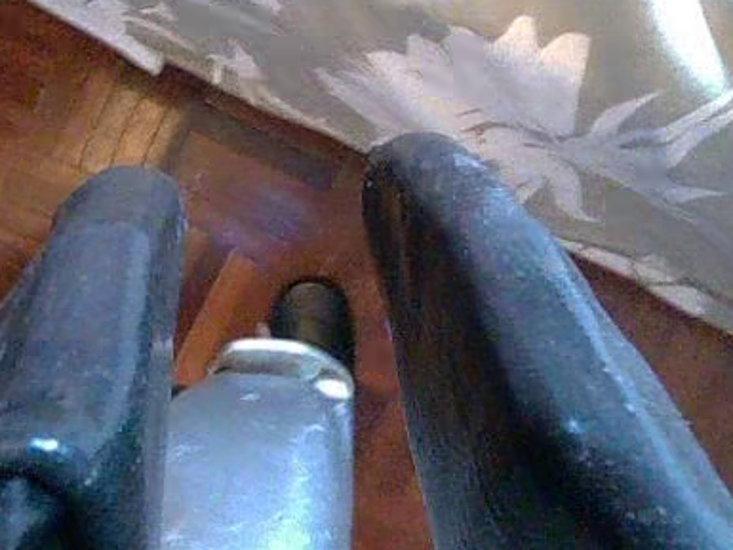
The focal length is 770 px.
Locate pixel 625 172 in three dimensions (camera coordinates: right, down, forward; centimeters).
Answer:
(9.6, -3.9, 29.7)

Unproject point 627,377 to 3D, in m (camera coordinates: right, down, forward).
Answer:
(0.020, 0.008, 0.063)

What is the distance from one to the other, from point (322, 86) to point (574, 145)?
0.11 metres

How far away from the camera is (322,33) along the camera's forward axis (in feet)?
0.92

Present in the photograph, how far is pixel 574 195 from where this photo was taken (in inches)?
13.65

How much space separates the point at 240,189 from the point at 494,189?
0.57 meters

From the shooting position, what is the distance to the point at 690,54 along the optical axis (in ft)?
0.76

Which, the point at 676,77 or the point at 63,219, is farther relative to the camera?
the point at 676,77

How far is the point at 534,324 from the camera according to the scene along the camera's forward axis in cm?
6.4

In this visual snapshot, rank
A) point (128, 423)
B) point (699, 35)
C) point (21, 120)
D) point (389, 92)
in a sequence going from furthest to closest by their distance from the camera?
point (21, 120) > point (389, 92) > point (699, 35) > point (128, 423)

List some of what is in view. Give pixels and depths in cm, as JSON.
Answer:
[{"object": "grey flowered sheet", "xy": [425, 23], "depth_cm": 25.4}]

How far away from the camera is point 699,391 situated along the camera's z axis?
26.90 inches

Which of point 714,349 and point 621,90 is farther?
point 714,349

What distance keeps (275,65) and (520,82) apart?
126 millimetres

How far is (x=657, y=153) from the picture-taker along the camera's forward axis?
0.898 ft

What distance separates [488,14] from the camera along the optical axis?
0.24m

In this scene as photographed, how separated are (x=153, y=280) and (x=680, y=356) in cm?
67.5

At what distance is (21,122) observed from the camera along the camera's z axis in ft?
2.04
